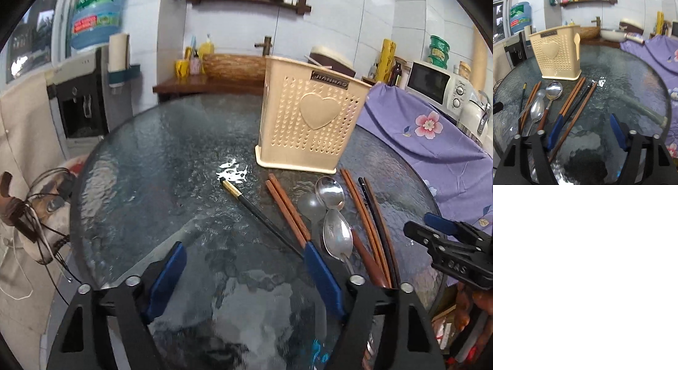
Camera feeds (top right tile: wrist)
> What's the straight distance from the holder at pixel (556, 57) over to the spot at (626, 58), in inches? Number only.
13.8
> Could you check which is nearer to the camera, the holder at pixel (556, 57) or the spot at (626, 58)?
holder at pixel (556, 57)
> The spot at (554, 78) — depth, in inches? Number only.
11.0
